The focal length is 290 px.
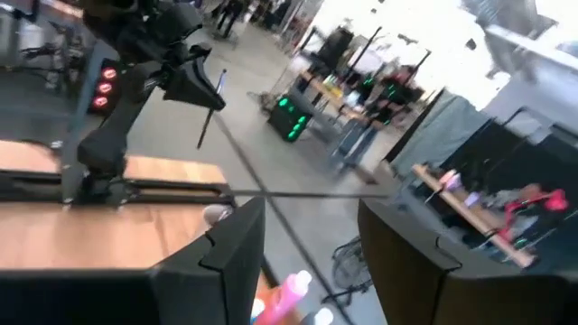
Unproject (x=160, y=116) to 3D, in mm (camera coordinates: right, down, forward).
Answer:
(-1203, -411, 2767)

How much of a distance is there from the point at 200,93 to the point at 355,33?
4379 mm

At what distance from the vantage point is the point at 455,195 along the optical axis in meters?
2.89

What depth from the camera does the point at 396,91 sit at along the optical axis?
3.64 meters

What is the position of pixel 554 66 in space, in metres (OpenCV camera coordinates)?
(3.259, -1.144, 3.546)

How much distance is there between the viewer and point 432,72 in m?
4.29

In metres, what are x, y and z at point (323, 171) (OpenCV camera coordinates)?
(0.474, 0.140, 3.850)

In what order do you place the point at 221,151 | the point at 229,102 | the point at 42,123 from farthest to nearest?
the point at 229,102 → the point at 221,151 → the point at 42,123

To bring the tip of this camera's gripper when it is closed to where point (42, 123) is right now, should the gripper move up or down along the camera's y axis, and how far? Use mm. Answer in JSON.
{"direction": "up", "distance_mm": 251}

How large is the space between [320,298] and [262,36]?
223.10 inches

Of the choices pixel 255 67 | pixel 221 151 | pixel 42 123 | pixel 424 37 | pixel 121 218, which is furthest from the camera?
pixel 255 67

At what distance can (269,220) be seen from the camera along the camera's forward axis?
2406mm

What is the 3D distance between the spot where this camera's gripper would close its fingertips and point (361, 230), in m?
0.02

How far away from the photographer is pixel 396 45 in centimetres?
411.6

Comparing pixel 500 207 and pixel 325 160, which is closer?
pixel 500 207

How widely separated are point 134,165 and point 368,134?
10.955ft

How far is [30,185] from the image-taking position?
23.21 inches

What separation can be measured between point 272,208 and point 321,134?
221.0 centimetres

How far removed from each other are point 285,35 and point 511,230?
514.2cm

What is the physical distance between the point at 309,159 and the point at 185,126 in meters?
1.67

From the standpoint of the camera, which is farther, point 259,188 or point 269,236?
point 259,188

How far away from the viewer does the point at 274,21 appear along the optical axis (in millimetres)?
6114

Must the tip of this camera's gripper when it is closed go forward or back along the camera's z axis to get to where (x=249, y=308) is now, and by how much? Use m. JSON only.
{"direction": "back", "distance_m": 0.026}

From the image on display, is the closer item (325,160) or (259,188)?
(259,188)

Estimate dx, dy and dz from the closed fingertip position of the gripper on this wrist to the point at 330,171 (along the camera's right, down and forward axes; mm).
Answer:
(574, 138, 3845)

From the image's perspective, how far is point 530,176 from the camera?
2722mm

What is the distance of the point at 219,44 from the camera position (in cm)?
584.6
